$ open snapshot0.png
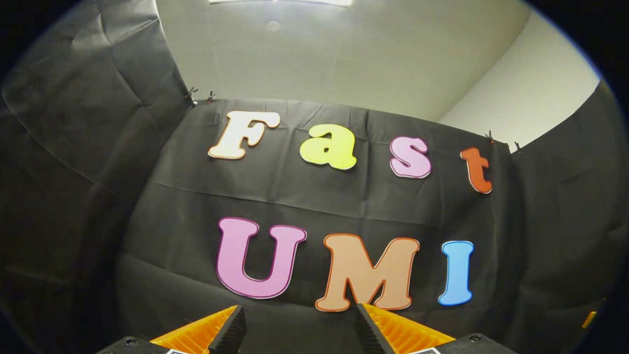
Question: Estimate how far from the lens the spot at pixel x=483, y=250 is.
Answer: 65.0 cm

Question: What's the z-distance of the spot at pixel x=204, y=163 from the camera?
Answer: 83.4 cm

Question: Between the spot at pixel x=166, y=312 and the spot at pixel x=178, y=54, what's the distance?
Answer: 261.5 cm

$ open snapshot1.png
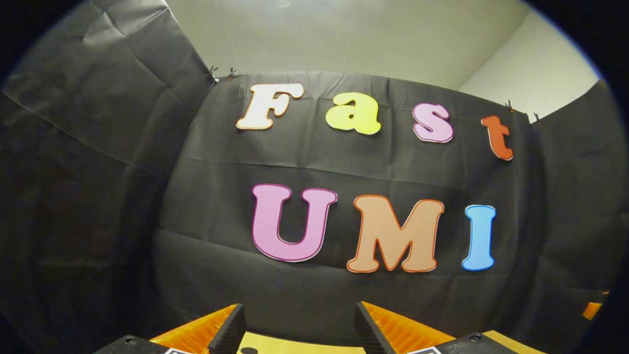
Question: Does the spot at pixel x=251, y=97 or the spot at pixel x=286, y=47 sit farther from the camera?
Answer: the spot at pixel x=286, y=47

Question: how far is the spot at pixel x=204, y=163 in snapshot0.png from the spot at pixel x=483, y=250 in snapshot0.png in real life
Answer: 121.6 cm

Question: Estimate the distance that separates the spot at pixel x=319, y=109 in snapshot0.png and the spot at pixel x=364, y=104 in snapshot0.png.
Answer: 145.9 cm

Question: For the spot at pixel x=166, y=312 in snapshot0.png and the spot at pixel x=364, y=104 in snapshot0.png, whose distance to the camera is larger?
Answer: the spot at pixel x=364, y=104 in snapshot0.png

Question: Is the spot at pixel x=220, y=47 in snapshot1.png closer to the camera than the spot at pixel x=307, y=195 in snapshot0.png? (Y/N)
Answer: N

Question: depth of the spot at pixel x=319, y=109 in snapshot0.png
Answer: 102.4 cm

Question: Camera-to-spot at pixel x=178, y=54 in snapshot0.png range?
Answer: 172.9 cm

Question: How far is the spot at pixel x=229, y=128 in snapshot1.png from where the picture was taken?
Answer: 92.6 cm

